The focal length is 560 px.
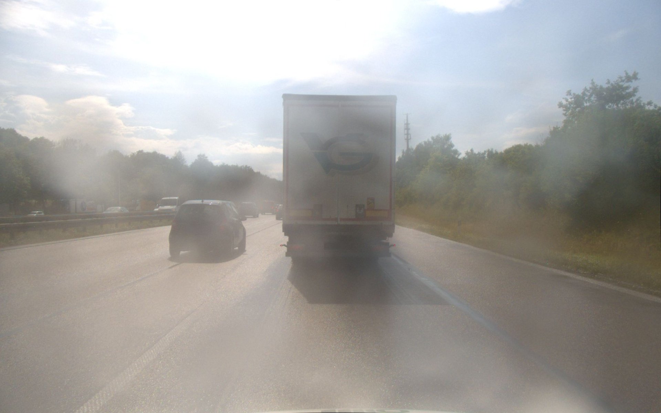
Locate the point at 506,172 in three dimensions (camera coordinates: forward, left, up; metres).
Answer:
(45.55, -13.98, 2.35)

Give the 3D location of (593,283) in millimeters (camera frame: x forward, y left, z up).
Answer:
(10989, -5079, -1503)

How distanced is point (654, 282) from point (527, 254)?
6.54 metres

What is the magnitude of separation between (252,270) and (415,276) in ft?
11.7

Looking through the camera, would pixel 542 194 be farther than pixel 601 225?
Yes

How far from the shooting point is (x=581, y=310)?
8.11 metres

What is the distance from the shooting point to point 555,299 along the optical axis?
9300 mm

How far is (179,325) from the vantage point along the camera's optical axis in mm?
6884

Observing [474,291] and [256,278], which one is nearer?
[474,291]

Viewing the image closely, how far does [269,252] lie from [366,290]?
3237 mm

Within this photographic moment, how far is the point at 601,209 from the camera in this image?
25.8 m

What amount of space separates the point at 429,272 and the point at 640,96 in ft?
85.7

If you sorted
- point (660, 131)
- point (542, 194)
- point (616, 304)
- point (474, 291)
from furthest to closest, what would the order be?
point (542, 194)
point (660, 131)
point (474, 291)
point (616, 304)

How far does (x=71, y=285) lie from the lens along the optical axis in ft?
33.2

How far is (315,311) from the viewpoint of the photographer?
7900 mm

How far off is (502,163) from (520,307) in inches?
1553

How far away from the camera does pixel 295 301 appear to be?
8647mm

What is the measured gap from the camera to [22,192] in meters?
69.5

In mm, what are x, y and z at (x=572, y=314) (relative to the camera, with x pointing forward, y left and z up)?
(7726, -3285, -1477)

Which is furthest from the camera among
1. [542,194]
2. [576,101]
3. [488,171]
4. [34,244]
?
[488,171]

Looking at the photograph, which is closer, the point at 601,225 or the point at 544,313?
the point at 544,313

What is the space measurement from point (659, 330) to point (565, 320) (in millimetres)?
1100

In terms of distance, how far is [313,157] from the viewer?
40.5 feet
